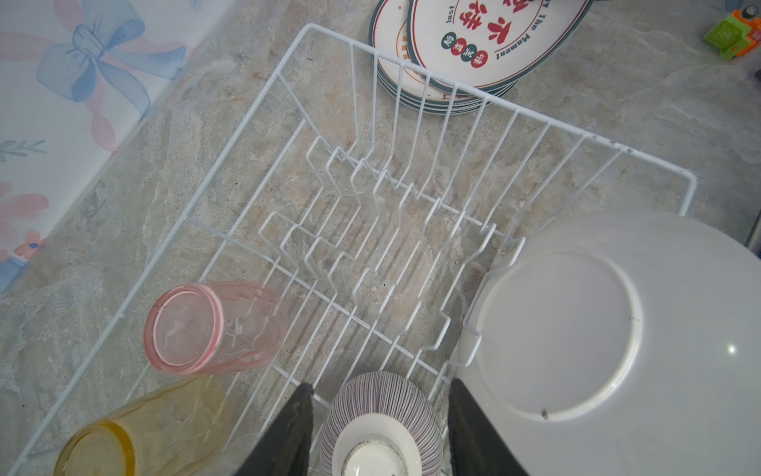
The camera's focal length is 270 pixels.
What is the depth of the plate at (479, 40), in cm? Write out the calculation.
Physical size ~ 16.4 cm
Edges: (409, 45), (559, 45)
Size in pixels = 559 - 409 = 150 px
Depth = focal length * physical size / size in pixels = 270 * 16.4 / 150 = 29.5 cm
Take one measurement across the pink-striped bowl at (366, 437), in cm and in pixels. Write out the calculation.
Physical size ~ 9.6 cm
Edges: (324, 423), (437, 423)
Size in pixels = 437 - 324 = 113 px
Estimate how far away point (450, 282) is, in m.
0.297
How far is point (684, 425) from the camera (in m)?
0.115
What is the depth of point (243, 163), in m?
0.359
